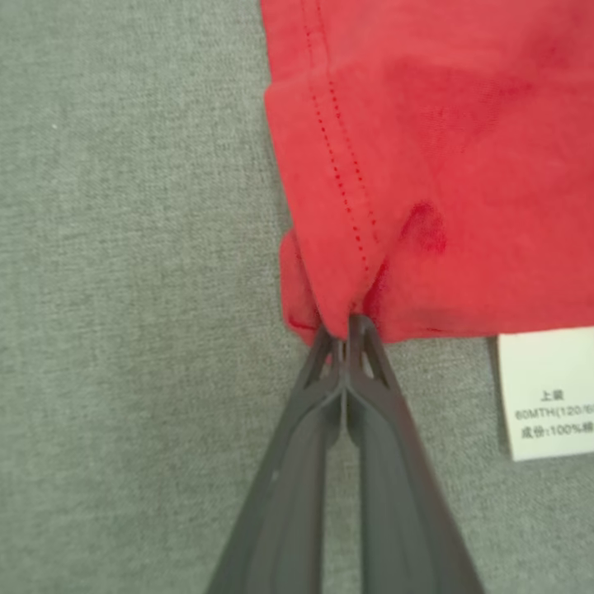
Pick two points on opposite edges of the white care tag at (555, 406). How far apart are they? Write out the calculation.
Actual size ≈ 3.1 cm
Edges: (549, 331), (560, 456)
Size in pixels = √((560 - 549)² + (456 - 331)²) = 125 px
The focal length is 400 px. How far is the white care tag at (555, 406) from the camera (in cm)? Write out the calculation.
Distance from the camera = focal length × actual size / size in pixels = 400 × 3.1 / 125 = 9.9 cm
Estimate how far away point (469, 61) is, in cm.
10.9
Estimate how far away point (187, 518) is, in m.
0.091
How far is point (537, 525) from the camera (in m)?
0.099
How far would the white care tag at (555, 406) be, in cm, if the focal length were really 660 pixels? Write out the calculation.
Distance from the camera = focal length × actual size / size in pixels = 660 × 3.1 / 125 = 16.4 cm
